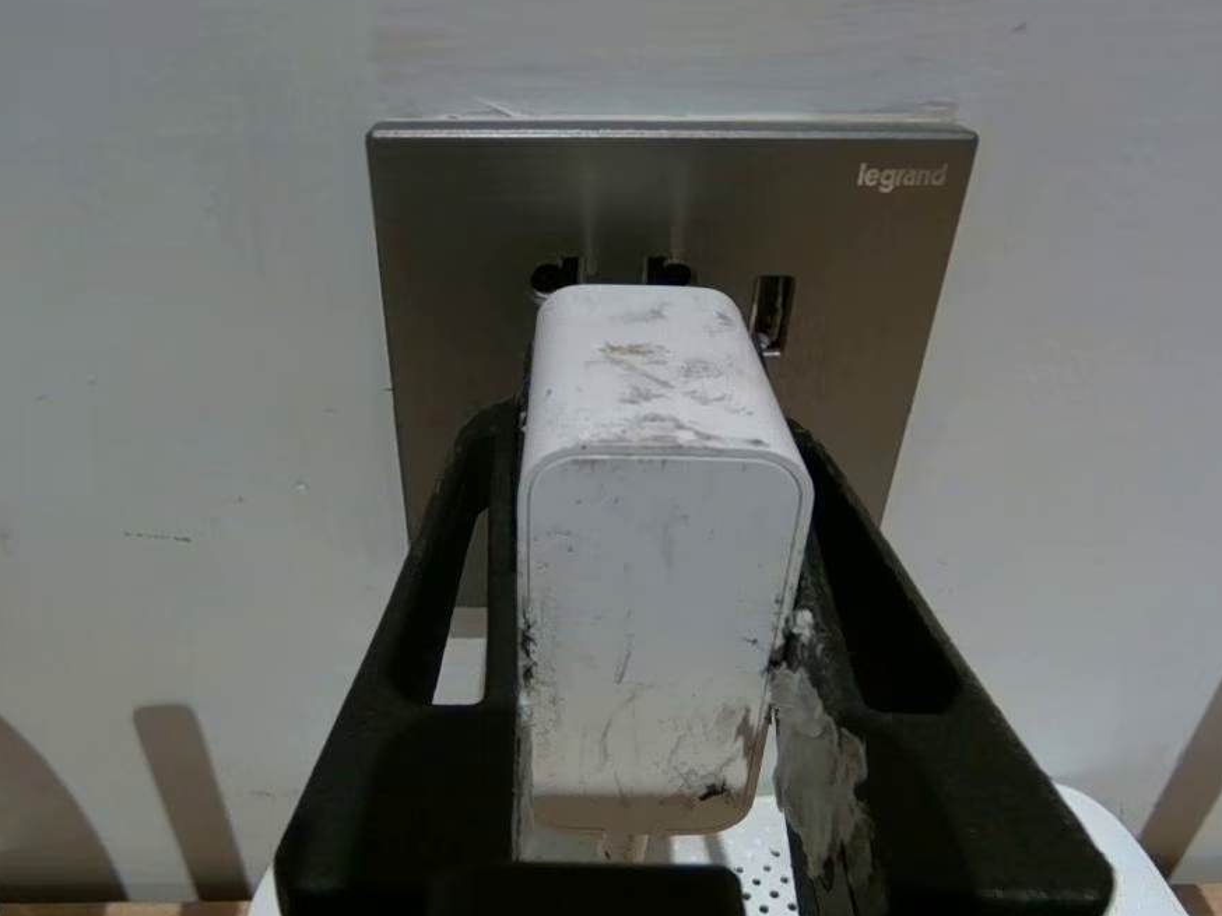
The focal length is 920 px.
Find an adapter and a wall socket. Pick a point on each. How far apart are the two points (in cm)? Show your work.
Adapter: pixel (659, 558), depth ≈ 9.6 cm
Wall socket: pixel (864, 322), depth ≈ 15.1 cm
Offset across the image ≈ 5.2 cm
Depth offset = 15.1 - 9.6 = 5.5 cm
Distance = √(offset across the image² + depth offset²) = √(5.2² + 5.5²) = 7.6 cm
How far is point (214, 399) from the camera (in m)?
0.160
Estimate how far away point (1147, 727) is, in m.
0.221
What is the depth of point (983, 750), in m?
0.075
